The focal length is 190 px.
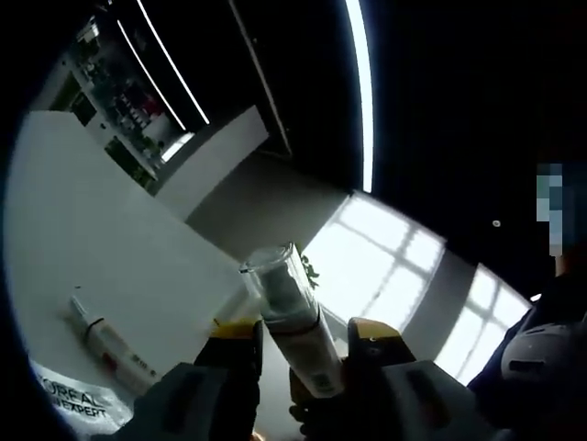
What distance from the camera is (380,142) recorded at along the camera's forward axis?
2170mm

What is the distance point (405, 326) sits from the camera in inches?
76.81

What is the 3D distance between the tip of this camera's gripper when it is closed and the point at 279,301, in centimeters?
3.8

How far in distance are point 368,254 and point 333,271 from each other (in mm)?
538

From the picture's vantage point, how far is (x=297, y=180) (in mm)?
3279

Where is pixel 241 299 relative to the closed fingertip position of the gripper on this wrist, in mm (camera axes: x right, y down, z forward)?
(-96, 57, 163)

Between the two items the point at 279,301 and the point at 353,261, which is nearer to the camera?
the point at 279,301

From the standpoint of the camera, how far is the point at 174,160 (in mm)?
2289

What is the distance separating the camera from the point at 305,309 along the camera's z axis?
9.2 centimetres

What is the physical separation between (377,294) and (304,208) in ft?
5.45

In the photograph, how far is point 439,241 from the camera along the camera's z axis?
2.38 m

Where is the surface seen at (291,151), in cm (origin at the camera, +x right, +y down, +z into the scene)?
(-21.0, -143.1, 325.8)

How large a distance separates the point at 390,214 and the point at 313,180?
1.39 metres

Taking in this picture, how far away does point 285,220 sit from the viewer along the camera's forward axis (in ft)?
9.66

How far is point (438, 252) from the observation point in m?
2.31

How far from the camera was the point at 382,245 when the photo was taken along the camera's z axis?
2564 millimetres

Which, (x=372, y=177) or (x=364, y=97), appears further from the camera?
(x=372, y=177)

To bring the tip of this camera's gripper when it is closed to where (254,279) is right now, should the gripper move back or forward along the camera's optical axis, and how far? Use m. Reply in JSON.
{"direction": "back", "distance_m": 0.033}

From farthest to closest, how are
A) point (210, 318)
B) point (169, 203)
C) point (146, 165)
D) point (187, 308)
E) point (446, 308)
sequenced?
point (169, 203)
point (446, 308)
point (146, 165)
point (210, 318)
point (187, 308)

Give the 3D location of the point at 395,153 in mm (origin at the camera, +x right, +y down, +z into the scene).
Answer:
(1189, -993, 2148)

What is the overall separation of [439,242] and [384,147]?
1.59m

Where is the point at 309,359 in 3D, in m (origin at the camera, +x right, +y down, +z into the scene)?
(0.004, 0.072, 0.092)

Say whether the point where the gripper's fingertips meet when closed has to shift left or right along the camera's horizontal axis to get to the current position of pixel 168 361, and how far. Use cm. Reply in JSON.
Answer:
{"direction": "left", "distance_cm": 14.9}

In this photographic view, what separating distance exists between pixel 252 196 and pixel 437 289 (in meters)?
3.26

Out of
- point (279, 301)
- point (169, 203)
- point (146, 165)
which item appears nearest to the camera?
point (279, 301)

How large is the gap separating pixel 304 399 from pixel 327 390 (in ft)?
0.12

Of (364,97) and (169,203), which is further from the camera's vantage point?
(169,203)
